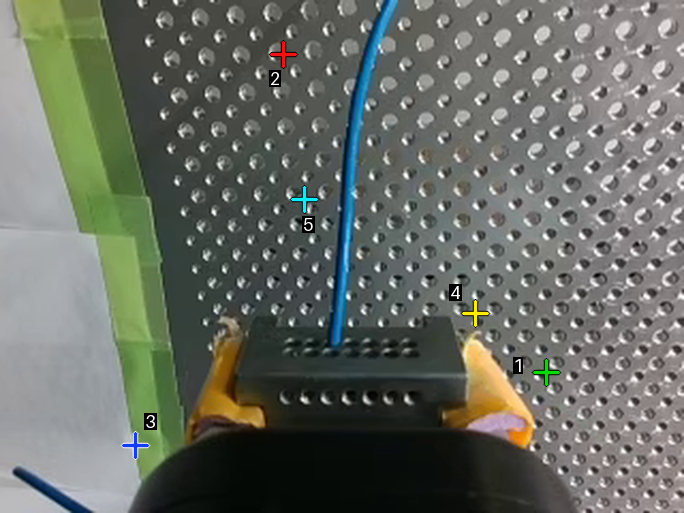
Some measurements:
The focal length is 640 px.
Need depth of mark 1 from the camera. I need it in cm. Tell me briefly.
42.0cm from the camera.

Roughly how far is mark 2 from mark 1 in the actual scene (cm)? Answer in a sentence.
It's about 25.8cm.

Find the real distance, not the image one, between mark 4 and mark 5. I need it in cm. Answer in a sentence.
My estimate is 13.0cm.

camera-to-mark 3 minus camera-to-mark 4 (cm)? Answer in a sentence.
I'd say 8.6cm.

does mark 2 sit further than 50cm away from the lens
no

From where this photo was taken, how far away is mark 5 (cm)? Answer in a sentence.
It's 38.8cm away.

